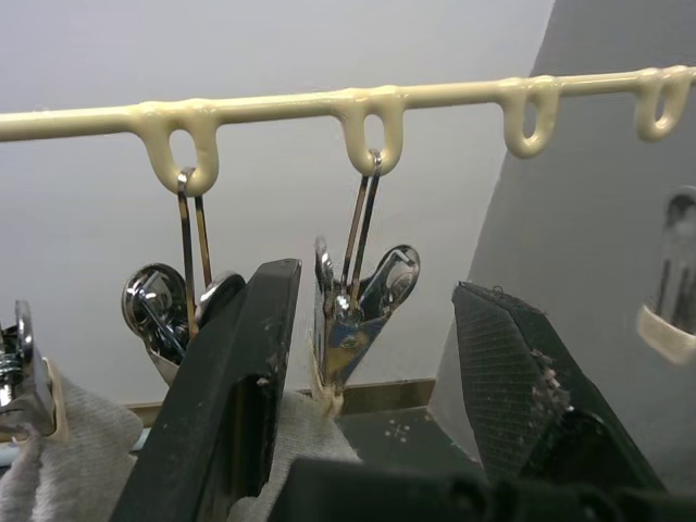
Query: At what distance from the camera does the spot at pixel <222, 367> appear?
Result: 2.6 inches
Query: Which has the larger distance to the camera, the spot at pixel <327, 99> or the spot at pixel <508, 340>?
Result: the spot at pixel <327, 99>
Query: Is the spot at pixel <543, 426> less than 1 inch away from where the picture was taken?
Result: no
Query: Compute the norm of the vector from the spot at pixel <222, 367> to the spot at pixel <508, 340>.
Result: 2.0 inches
